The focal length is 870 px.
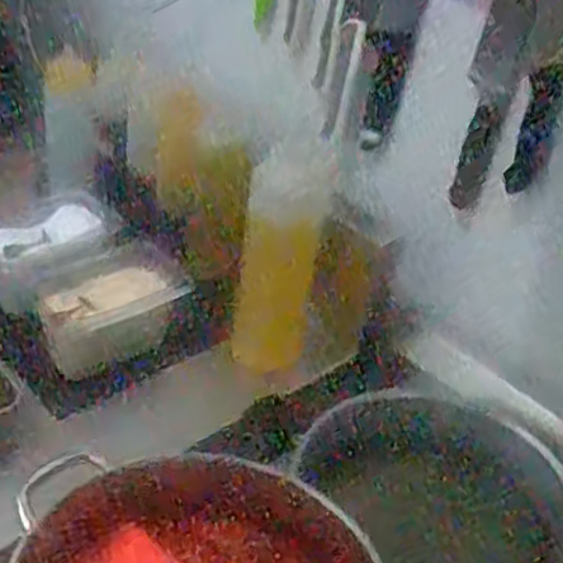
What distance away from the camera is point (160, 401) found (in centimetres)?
89.5

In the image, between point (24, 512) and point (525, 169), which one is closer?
point (24, 512)

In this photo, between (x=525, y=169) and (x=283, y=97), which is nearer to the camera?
(x=525, y=169)

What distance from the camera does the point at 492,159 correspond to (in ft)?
2.814

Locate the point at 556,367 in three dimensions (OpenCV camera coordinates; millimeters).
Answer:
(284, 91, 936)

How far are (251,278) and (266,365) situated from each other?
3.91 inches

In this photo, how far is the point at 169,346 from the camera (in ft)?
2.879

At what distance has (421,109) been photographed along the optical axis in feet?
2.987

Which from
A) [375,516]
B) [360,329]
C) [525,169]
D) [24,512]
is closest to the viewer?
[24,512]

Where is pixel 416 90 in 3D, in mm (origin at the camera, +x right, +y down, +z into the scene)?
(133, -188, 918)

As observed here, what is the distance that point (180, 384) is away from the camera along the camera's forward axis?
89.9 centimetres

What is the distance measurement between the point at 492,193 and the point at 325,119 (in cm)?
19.5

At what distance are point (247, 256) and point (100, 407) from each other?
213 millimetres

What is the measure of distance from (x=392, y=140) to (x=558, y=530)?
0.420 meters

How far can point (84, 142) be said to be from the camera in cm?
110.7

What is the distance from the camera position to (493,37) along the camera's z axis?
32.84 inches

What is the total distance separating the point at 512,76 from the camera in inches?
32.49

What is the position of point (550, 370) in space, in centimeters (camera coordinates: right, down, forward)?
(28.0, 9.5, 93.9)

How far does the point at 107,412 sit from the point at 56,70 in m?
0.382

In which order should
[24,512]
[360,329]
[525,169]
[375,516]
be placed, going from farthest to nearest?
[360,329]
[525,169]
[375,516]
[24,512]

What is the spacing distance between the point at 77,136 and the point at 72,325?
370mm

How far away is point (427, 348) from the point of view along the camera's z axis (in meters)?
0.953

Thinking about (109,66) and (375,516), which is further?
(109,66)
